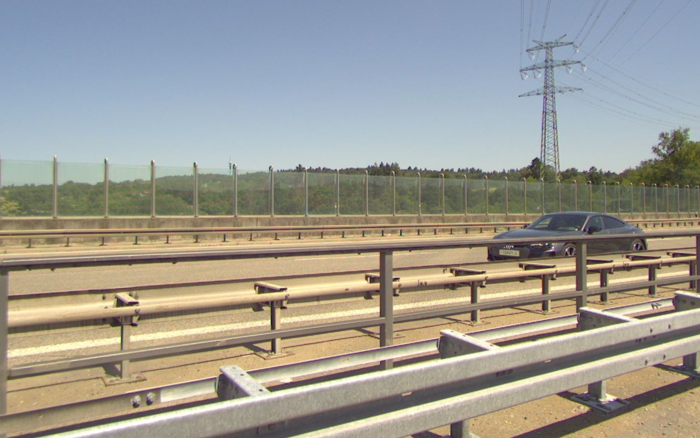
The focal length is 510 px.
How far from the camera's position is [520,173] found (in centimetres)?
3753

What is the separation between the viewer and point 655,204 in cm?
4832

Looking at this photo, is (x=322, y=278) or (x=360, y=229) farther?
(x=360, y=229)

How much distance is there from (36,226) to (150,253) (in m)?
7.00

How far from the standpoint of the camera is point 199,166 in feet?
77.6

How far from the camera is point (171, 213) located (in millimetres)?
22958

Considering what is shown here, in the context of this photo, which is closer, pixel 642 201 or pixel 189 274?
pixel 189 274

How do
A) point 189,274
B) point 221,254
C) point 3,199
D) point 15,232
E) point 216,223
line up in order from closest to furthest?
point 15,232
point 189,274
point 221,254
point 3,199
point 216,223

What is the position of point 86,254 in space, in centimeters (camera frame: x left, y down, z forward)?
(513, 68, 962)

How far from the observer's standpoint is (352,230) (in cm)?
2847

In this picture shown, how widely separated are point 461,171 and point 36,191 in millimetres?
24713

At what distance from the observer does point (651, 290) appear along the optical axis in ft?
28.2

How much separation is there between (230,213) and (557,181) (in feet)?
86.5

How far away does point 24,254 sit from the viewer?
8.97 meters

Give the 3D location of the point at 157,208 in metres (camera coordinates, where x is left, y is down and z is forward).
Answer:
(8.73, -0.46, 22.60)

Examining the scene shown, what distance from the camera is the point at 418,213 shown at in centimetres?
3153

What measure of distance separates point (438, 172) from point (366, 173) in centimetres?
589

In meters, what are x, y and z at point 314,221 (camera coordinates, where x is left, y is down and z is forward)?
(1.93, 0.11, 27.32)

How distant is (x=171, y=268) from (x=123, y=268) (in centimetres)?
122

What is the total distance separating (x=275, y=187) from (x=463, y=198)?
13.8m

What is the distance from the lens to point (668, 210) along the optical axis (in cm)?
4941

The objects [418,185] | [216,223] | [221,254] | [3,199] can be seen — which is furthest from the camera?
[418,185]

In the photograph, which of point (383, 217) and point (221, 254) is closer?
point (221, 254)
